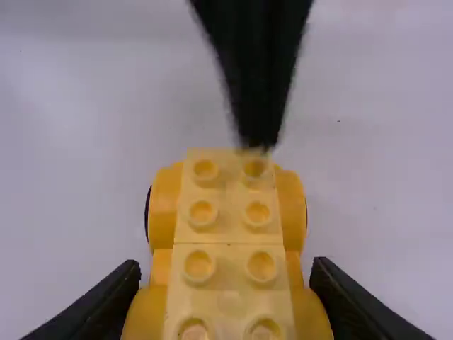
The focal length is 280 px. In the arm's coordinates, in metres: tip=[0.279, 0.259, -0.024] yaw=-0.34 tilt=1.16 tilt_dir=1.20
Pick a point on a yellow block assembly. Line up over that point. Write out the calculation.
Yellow block assembly: pixel (229, 244)
Spot straight below the gripper: (229, 275)
Error right in the image ≈ -0.002 m
Error up in the image ≈ -0.001 m
Image right, in the arm's axes = (cos(yaw), sin(yaw)) = (cos(-0.34), sin(-0.34)) = (0.943, -0.333)
Image up, in the arm's axes = (-sin(yaw), cos(yaw)) = (0.333, 0.943)
Move = error right × image right + error up × image up = -0.002 × (0.943, -0.333) + (-0.001) × (0.333, 0.943) = (-0.002, 0.000) m
Target = tip + move = (0.279, 0.259) + (-0.002, 0.000) = (0.277, 0.259) m
Length of the move = √((-0.002)² + 0.000²) = 0.002 m
Lined up already (within 0.02 m)? 0.002 < 0.02, so yes
